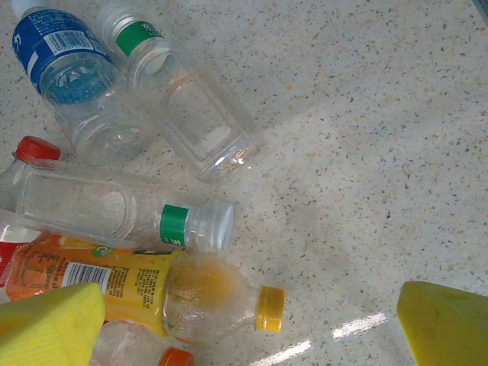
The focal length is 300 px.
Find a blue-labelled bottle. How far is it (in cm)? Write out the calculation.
Position in the image: (66, 64)
Endpoints: (41, 97), (108, 57)
Span in the image = √((108 - 41)² + (97 - 57)²) = 78 px
Real span ≈ 6.0 cm
Depth = focal length × real span / span in the image = 300 × 6.0 / 78 = 23.1 cm
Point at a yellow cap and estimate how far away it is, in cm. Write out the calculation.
Position in the image: (271, 297)
Endpoints: (267, 330), (273, 288)
Span in the image = √((273 - 267)² + (330 - 288)²) = 42 px
Real span ≈ 2.8 cm
Depth = focal length × real span / span in the image = 300 × 2.8 / 42 = 20.0 cm
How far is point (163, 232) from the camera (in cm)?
21.9
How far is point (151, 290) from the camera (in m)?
0.201
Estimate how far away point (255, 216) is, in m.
0.253
